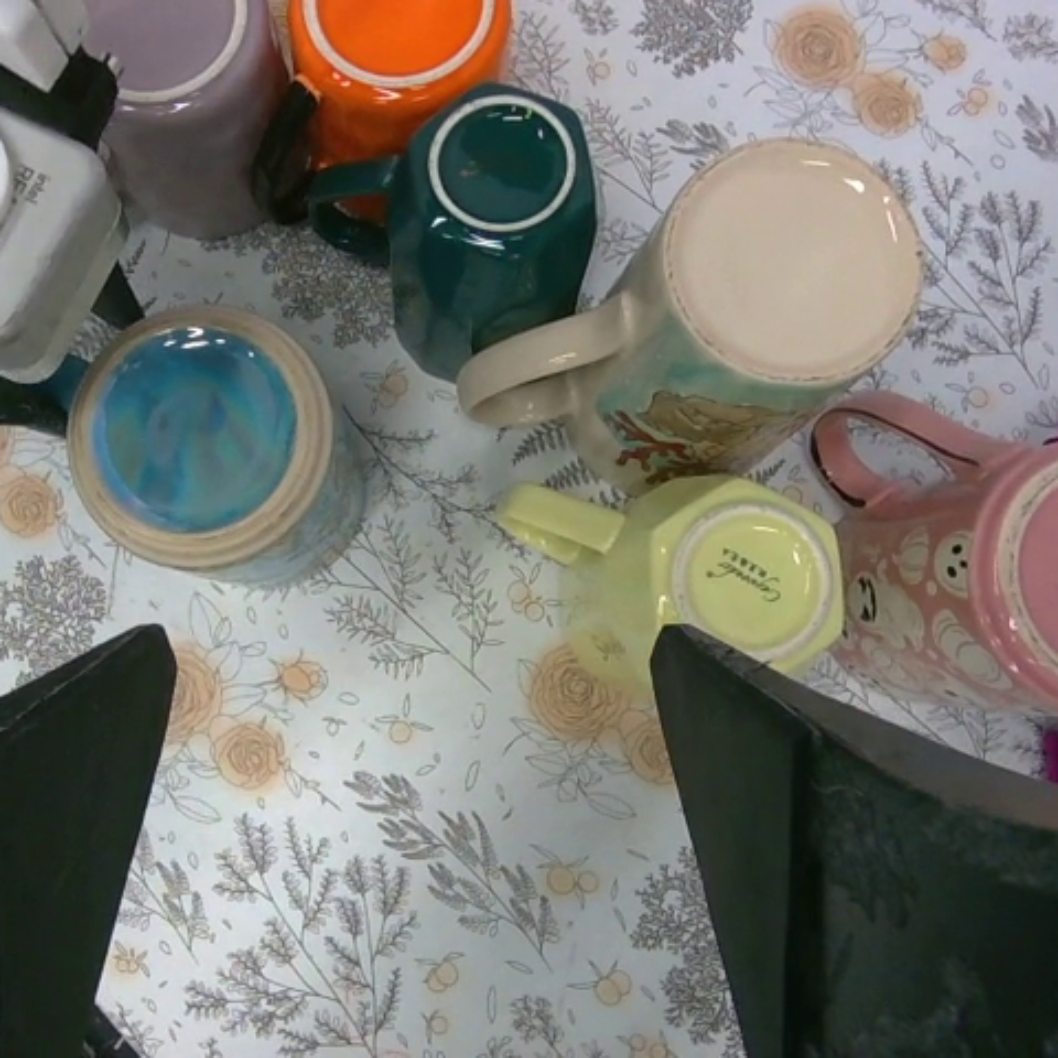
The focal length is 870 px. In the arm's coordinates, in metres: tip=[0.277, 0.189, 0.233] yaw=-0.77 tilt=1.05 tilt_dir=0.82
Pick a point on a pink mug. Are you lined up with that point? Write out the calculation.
Pink mug: at (977, 574)
Spot straight below the gripper: (427, 675)
Offset right in the picture ≈ 0.164 m
Offset up in the picture ≈ 0.026 m
Picture right, in the arm's axes = (cos(yaw), sin(yaw)) = (cos(-0.77), sin(-0.77)) = (0.718, -0.696)
Picture up, in the arm's axes = (-sin(yaw), cos(yaw)) = (0.696, 0.718)
Move = offset right × picture right + offset up × picture up = 0.164 × (0.718, -0.696) + 0.026 × (0.696, 0.718) = (0.136, -0.095) m
New position = tip + move = (0.277, 0.189) + (0.136, -0.095) = (0.413, 0.094) m
Distance to move = √(0.136² + (-0.095)²) = 0.166 m
Lined up (within 0.02 m)? 0.166 ≥ 0.02, so no
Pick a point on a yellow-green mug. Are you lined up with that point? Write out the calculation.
Yellow-green mug: at (719, 556)
Spot straight below the gripper: (427, 675)
Offset right in the picture ≈ 0.090 m
Offset up in the picture ≈ 0.033 m
Picture right, in the arm's axes = (cos(yaw), sin(yaw)) = (cos(-0.77), sin(-0.77)) = (0.718, -0.696)
Picture up, in the arm's axes = (-sin(yaw), cos(yaw)) = (0.696, 0.718)
Move = offset right × picture right + offset up × picture up = 0.090 × (0.718, -0.696) + 0.033 × (0.696, 0.718) = (0.088, -0.039) m
New position = tip + move = (0.277, 0.189) + (0.088, -0.039) = (0.365, 0.150) m
Distance to move = √(0.088² + (-0.039)²) = 0.096 m
Lined up (within 0.02 m)? 0.096 ≥ 0.02, so no
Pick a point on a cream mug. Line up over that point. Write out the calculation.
Cream mug: at (772, 285)
Spot straight below the gripper: (427, 675)
Offset right in the picture ≈ 0.098 m
Offset up in the picture ≈ 0.104 m
Picture right, in the arm's axes = (cos(yaw), sin(yaw)) = (cos(-0.77), sin(-0.77)) = (0.718, -0.696)
Picture up, in the arm's axes = (-sin(yaw), cos(yaw)) = (0.696, 0.718)
Move = offset right × picture right + offset up × picture up = 0.098 × (0.718, -0.696) + 0.104 × (0.696, 0.718) = (0.143, 0.006) m
New position = tip + move = (0.277, 0.189) + (0.143, 0.006) = (0.420, 0.195) m
Distance to move = √(0.143² + 0.006²) = 0.143 m
Lined up to begin with (within 0.02 m)? 0.143 ≥ 0.02, so no
